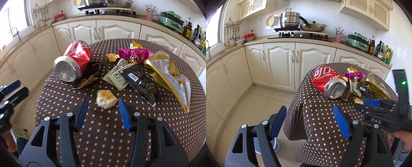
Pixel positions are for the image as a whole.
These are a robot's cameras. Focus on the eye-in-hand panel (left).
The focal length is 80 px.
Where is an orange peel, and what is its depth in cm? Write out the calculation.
Position in the image: (106, 99)
Opposite edges: (105, 109), (107, 89)
Span in pixels = √((107 − 105)² + (109 − 89)²) = 20 px
True span ≈ 3.4 cm
Depth = focal length × true span / span in pixels = 80 × 3.4 / 20 = 13.6 cm
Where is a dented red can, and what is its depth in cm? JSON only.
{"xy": [74, 62], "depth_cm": 12.5}
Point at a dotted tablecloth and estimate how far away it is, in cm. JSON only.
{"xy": [103, 134], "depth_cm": 9.5}
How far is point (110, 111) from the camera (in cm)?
12.0
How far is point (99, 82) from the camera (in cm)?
16.0
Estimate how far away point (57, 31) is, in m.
0.86
